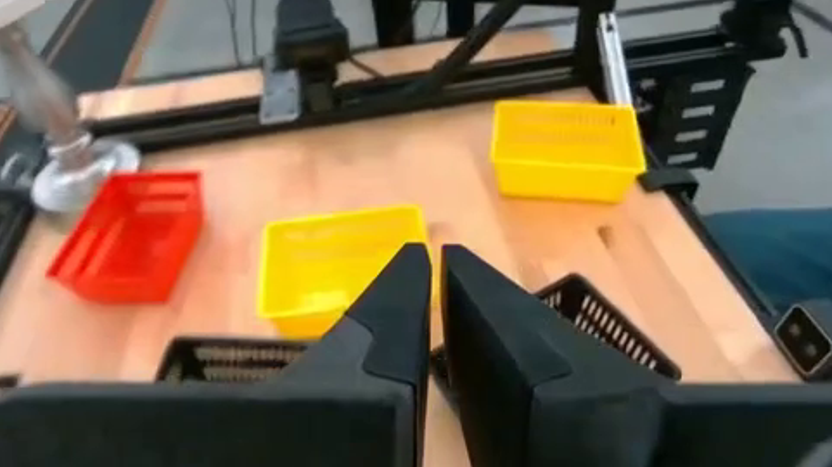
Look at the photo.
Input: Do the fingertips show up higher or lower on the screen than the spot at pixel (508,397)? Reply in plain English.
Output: In the photo, the fingertips appear higher than the spot at pixel (508,397).
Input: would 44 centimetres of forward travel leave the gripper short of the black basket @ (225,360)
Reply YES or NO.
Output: NO
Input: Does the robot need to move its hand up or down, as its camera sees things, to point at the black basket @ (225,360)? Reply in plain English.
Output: Judging by the wrist camera, the tool tip reaches alignment with the black basket @ (225,360) by moving down.
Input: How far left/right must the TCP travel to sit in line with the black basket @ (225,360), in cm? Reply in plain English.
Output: The lateral offset of the black basket @ (225,360) from the gripper fingertips is 14.0 centimetres left.
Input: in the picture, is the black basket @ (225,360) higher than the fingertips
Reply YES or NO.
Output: NO.
